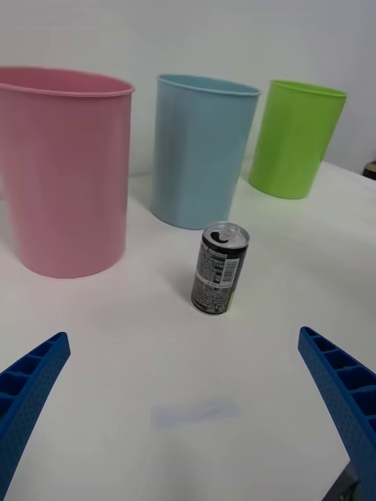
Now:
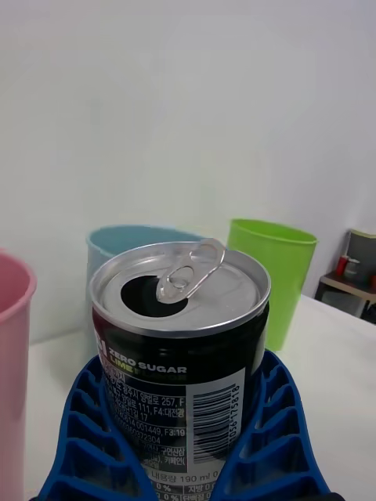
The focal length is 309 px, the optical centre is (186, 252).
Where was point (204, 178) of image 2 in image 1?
[250, 40]
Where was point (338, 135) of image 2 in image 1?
out of view
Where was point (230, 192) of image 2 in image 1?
[276, 57]
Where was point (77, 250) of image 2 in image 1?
[143, 105]
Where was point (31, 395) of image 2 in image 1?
hidden
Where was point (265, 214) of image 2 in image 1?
[311, 84]
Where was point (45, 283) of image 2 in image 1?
hidden
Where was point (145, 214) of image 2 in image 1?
[196, 76]
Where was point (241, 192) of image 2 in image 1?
[287, 57]
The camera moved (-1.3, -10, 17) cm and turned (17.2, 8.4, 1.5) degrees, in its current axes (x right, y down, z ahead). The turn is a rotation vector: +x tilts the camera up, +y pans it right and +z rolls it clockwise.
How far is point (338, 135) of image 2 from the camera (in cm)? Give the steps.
Same point in image 1: out of view, so can't triangulate
Depth by eye ≈ 107.9 cm
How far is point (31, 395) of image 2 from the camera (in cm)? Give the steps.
Same point in image 1: hidden, so can't triangulate
Depth by eye ≈ 39.8 cm
